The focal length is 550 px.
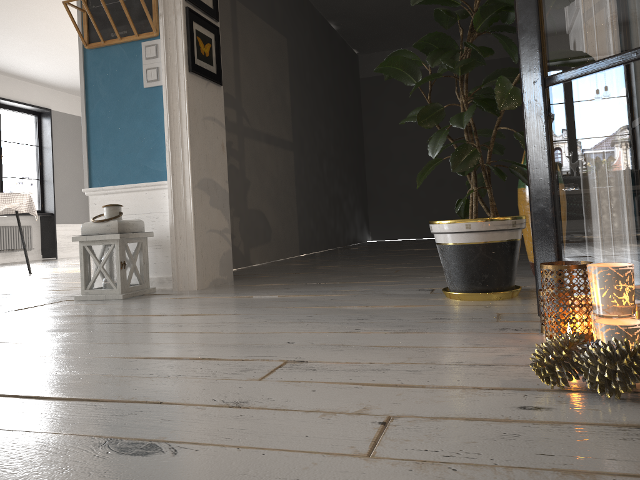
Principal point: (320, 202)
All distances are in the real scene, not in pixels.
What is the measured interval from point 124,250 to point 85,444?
2038 mm

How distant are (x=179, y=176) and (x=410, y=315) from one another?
1672mm

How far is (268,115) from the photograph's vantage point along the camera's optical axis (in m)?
5.17

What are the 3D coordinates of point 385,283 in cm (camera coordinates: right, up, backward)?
(32, -40, -271)

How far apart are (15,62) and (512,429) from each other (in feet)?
30.1

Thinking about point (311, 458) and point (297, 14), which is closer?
point (311, 458)

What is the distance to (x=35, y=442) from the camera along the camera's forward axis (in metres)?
0.84

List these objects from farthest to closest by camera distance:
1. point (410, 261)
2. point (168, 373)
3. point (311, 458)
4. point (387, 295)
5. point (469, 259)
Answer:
point (410, 261), point (387, 295), point (469, 259), point (168, 373), point (311, 458)

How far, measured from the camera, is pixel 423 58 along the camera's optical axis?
8601 millimetres

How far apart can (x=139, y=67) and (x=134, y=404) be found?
2472 mm

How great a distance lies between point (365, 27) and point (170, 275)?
5.62m

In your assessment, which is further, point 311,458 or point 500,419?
point 500,419

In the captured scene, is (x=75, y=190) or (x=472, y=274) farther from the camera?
(x=75, y=190)

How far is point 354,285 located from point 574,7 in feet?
5.39

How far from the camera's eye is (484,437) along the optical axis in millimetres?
762

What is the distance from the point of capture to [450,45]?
216cm

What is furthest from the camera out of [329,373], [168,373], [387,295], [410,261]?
[410,261]

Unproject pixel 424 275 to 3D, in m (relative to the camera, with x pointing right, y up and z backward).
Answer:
(0.56, -0.39, -2.95)

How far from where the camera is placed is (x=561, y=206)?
149 centimetres

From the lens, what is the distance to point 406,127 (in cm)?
866

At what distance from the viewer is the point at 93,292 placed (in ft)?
9.08

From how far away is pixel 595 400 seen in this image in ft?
2.88

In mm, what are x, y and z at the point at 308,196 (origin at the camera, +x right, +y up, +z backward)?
(-127, 62, -6092)
